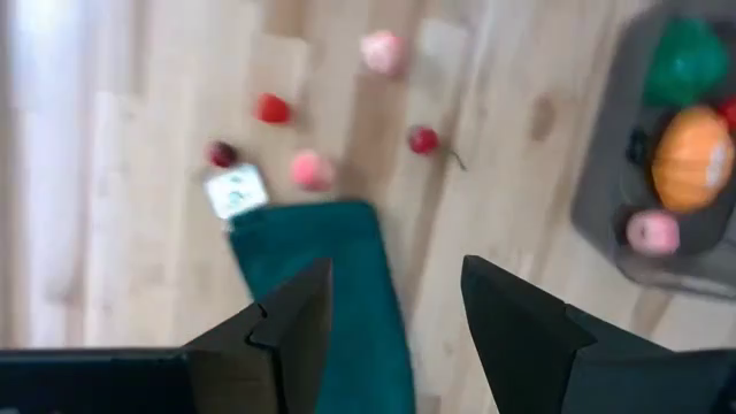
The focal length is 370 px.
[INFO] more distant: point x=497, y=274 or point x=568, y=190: point x=568, y=190
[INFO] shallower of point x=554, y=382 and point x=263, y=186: point x=554, y=382
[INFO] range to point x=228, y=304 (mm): 346
